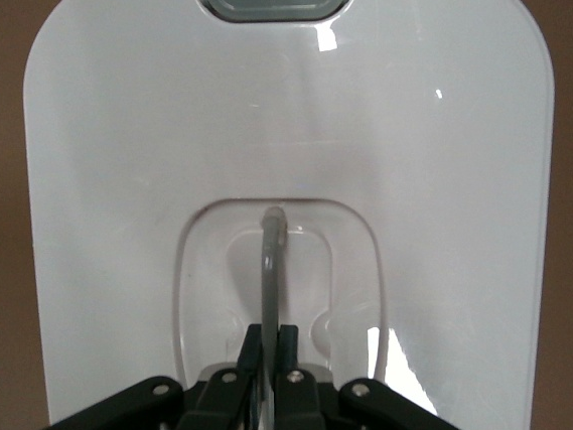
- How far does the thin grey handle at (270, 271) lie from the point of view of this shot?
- 0.156 m.
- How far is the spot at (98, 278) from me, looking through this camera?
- 0.179 m.
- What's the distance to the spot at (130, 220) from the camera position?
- 0.174 m.
